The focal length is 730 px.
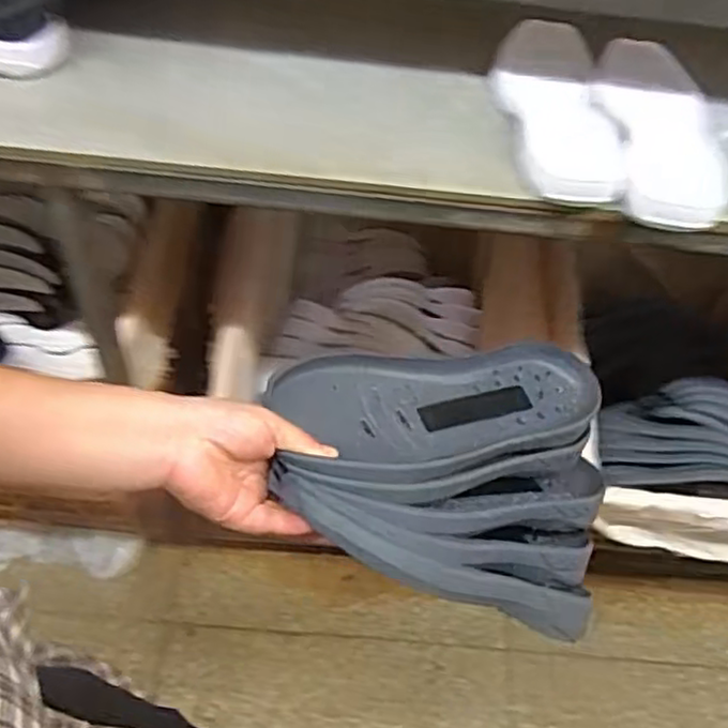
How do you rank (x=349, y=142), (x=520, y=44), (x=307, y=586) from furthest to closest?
(x=307, y=586)
(x=520, y=44)
(x=349, y=142)

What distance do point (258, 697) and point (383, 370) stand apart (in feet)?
2.972

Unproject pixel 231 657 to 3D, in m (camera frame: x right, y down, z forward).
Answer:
(-0.232, 0.517, 1.279)

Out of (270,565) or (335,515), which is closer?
(335,515)

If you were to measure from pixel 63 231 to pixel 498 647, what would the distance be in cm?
106.0

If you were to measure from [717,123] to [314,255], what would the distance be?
89.3 centimetres

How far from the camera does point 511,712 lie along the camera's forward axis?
1.264 m

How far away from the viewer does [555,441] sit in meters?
0.574

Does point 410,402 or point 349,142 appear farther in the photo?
point 349,142

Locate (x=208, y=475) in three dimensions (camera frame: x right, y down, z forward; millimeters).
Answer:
(-94, 67, 438)

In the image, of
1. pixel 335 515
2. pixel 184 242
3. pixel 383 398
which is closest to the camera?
pixel 335 515

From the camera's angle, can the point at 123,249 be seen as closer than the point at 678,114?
No

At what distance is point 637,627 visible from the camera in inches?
54.09

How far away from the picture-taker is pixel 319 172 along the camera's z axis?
63.9 centimetres

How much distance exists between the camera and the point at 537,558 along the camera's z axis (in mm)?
544

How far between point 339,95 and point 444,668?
39.97 inches

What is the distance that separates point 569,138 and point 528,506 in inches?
13.98

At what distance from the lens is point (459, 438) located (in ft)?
1.818

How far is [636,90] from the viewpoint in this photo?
744 millimetres

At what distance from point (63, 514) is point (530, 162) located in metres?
0.921

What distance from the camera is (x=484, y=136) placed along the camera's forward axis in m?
0.702

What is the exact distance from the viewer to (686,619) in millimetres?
1396

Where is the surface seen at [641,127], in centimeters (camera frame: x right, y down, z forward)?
(26.8, -22.8, 70.3)
